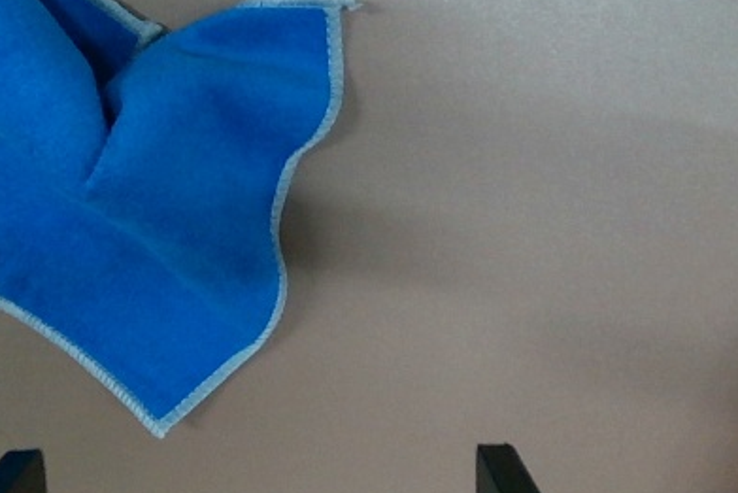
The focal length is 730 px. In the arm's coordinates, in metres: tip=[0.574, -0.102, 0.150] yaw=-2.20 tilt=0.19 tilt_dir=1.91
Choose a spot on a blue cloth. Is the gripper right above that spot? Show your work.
Blue cloth: pixel (83, 159)
Spot straight below the gripper: (321, 233)
Offset right in the image ~ -0.075 m
Offset up in the image ~ 0.045 m
Image right, in the arm's axes = (cos(yaw), sin(yaw)) = (cos(-2.20), sin(-2.20)) = (-0.589, -0.808)
Image up, in the arm's axes = (-sin(yaw), cos(yaw)) = (0.808, -0.589)
Move = offset right * image right + offset up * image up = -0.075 * (-0.589, -0.808) + 0.045 * (0.808, -0.589) = (0.081, 0.034) m
Goal = tip + move = (0.574, -0.102) + (0.081, 0.034) = (0.655, -0.068) m
Length of the move = sqrt(0.081**2 + 0.034**2) = 0.088 m
Lined up (within 0.02 m)? 0.088 >= 0.02, so no
